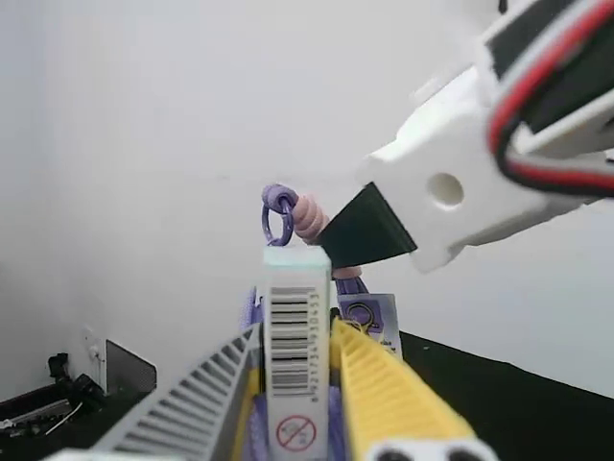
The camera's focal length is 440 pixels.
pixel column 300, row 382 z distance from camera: 121mm.
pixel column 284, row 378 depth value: 120mm.
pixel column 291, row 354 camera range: 120mm.
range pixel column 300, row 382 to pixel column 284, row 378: 5mm.
